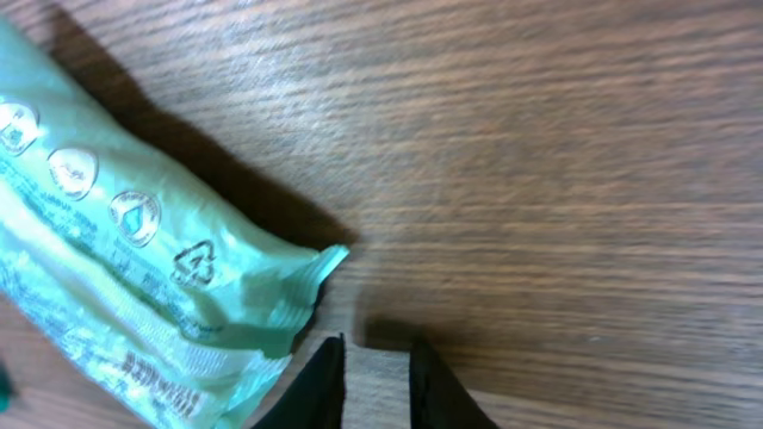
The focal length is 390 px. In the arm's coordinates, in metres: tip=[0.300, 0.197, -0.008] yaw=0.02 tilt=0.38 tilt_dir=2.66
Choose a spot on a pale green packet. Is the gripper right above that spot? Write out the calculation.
Pale green packet: at (168, 293)
Spot straight below the gripper: (383, 344)
Error right in the image ~ -0.044 m
Error up in the image ~ 0.018 m
Image right, in the arm's axes = (cos(yaw), sin(yaw)) = (cos(0.02), sin(0.02)) = (1.000, 0.020)
Image up, in the arm's axes = (-sin(yaw), cos(yaw)) = (-0.020, 1.000)
Move = error right * image right + error up * image up = -0.044 * (1.000, 0.020) + 0.018 * (-0.020, 1.000) = (-0.044, 0.017) m
Target = tip + move = (0.300, 0.197) + (-0.044, 0.017) = (0.256, 0.214) m
Length of the move = sqrt((-0.044)**2 + 0.017**2) = 0.047 m
Lined up (within 0.02 m)? 0.047 >= 0.02, so no
